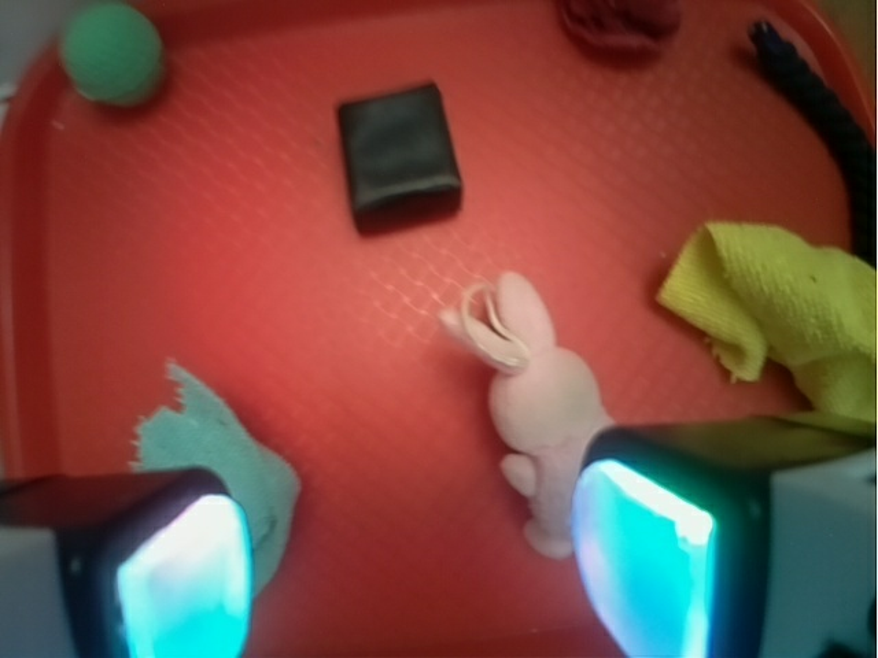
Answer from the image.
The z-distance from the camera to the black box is 16.5 cm.
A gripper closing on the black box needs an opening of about 4.0 cm.
